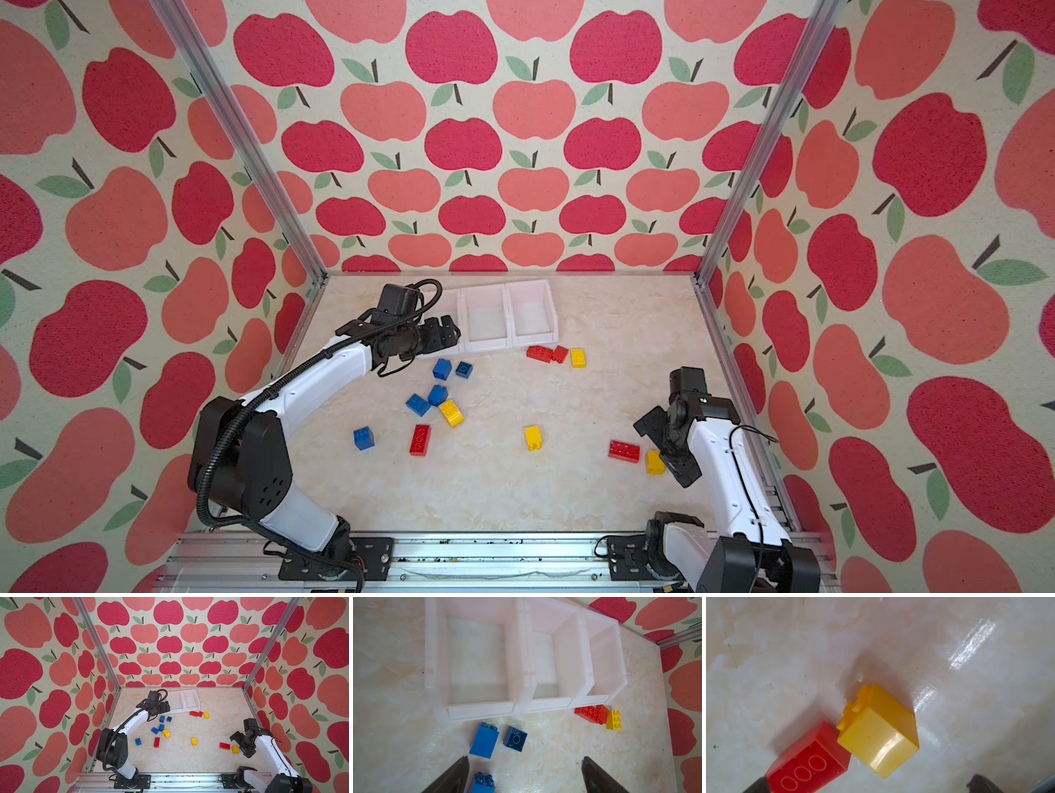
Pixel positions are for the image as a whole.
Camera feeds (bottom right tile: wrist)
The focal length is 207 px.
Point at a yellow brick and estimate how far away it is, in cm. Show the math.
Position in the image: (878, 730)
Edges: (857, 758), (901, 704)
Size in the image = √((901 − 857)² + (758 − 704)²) = 70 px
Real size ≈ 4.3 cm
Distance = focal length × real size / size in the image = 207 × 4.3 / 70 = 12.7 cm
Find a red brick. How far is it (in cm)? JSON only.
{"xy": [809, 768], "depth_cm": 14.8}
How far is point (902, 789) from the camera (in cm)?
17.4
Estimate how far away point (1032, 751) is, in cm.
14.7
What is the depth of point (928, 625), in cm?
12.6
